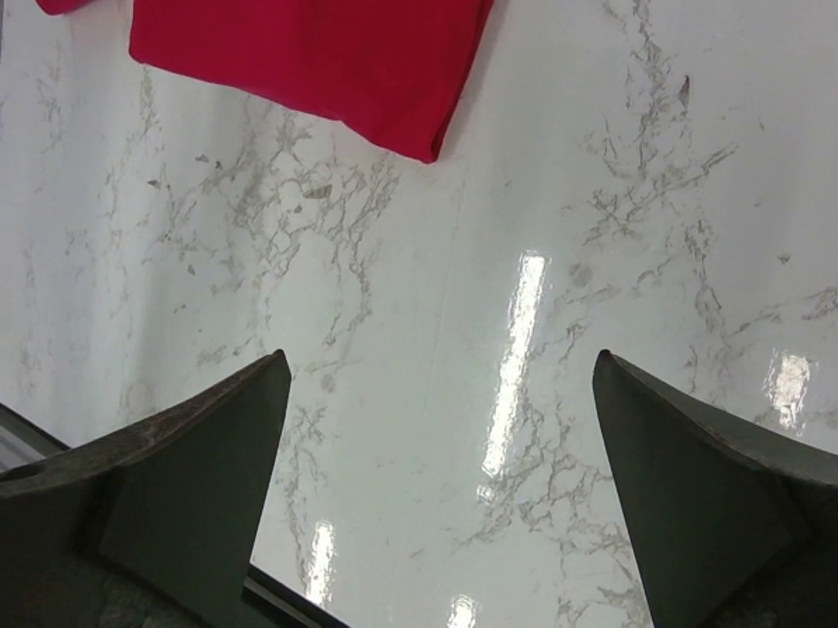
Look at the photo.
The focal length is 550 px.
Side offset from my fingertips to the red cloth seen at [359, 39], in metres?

0.045 left

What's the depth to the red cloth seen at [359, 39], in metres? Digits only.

0.305

